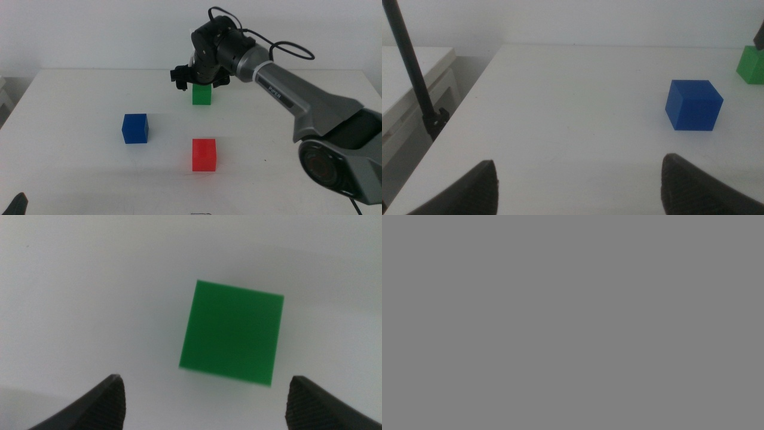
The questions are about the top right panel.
Please check if the blue cube @ (693, 104)'s width goes beyond 100 mm. Write 1 for yes and 0 for no.
=> 0
